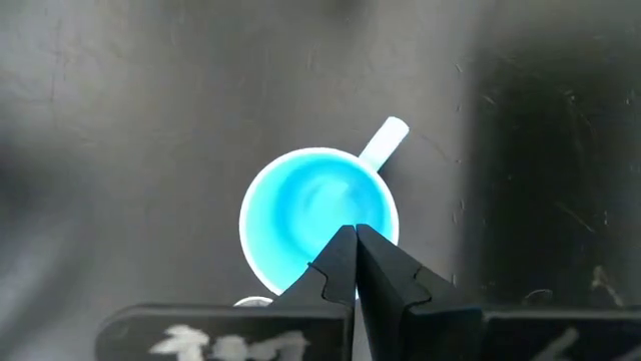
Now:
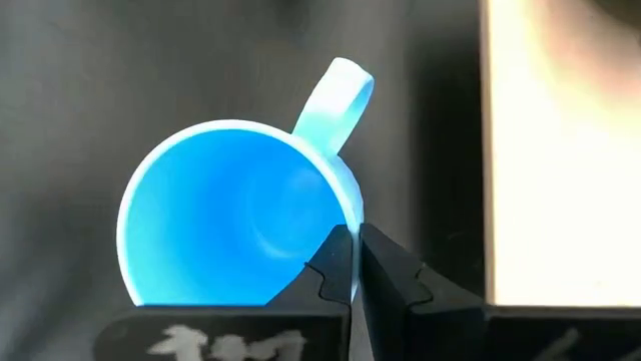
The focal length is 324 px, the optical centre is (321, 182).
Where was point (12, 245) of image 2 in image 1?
[4, 235]
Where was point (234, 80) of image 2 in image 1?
[276, 68]
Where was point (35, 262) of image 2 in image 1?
[27, 257]
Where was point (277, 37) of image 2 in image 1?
[334, 19]
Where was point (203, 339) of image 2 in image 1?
on the gripper
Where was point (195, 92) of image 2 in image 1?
[228, 79]
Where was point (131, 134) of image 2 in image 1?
[148, 122]
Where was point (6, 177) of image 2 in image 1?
[4, 158]
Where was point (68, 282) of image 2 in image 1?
[61, 285]
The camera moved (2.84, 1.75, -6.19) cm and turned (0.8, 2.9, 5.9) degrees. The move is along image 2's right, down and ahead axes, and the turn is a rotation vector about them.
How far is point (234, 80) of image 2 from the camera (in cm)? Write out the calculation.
Match in image 1: (276, 68)
Lens distortion: small
Without the rotation = (276, 68) rotated by (-0.8, -2.9, -5.9) degrees = (248, 78)
Disparity in x = 248 - 234 = 14 px
Pixels from centre = 248 - 321 = -73 px
Depth = (focal length × move right - pixels from centre × move ahead) / disparity = (324 × 2.84 - (-73) × (-6.19)) / 14 = (920.16 - 451.87) / 14 = 468.29 / 14 = 33.4 cm
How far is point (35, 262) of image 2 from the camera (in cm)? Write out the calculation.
Match in image 1: (27, 257)
Lens distortion: small
Without the rotation = (27, 257) rotated by (-0.8, -2.9, -5.9) degrees = (5, 298)
Disparity in y = 298 - 262 = 36 px
Pixels from centre = 298 - 182 = 116 px
Depth = (focal length × move down - pixels from centre × move ahead) / disparity = (324 × 1.75 - 116 × (-6.19)) / 36 = (567 - (-718.04)) / 36 = 1285.04 / 36 = 35.7 cm
